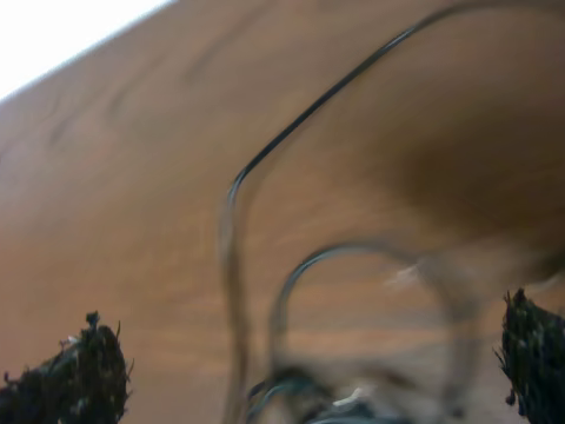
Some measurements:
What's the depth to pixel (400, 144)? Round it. Close to 23 centimetres.
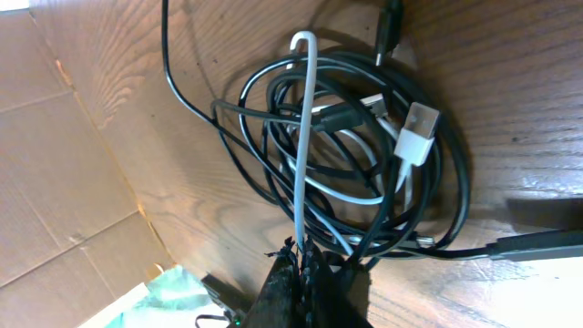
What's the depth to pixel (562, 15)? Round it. Close to 9 centimetres.
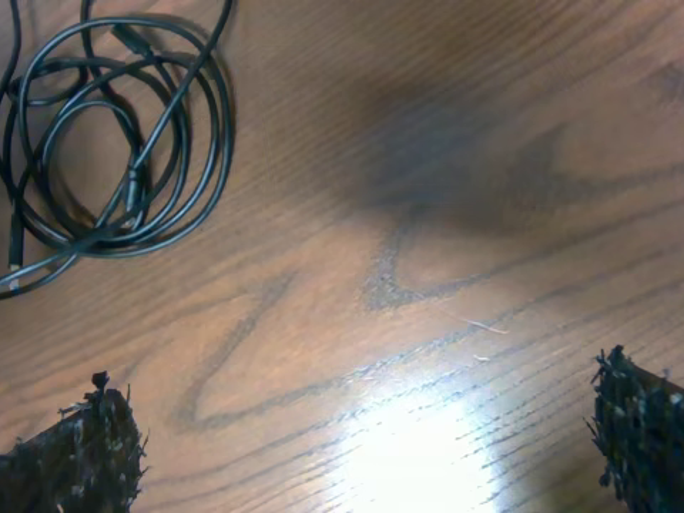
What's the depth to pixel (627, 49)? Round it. Close to 22 centimetres.
